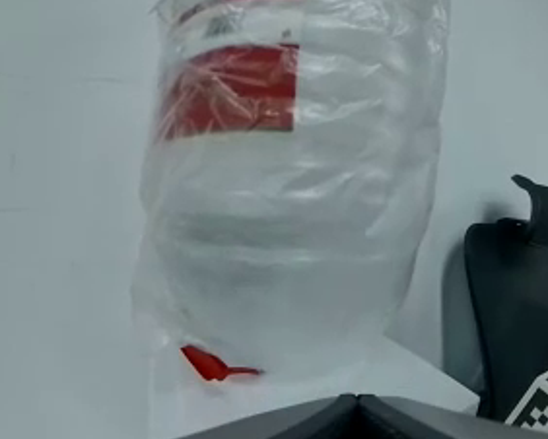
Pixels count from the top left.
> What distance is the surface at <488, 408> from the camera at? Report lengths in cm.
about 41.7 cm
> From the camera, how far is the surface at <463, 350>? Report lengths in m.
about 0.548 m
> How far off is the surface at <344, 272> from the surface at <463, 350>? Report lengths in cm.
about 61.4 cm
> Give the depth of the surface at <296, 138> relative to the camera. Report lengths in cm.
about 15.7 cm
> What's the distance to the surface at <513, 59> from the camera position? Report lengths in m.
about 0.573 m
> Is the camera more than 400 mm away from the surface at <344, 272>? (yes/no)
no
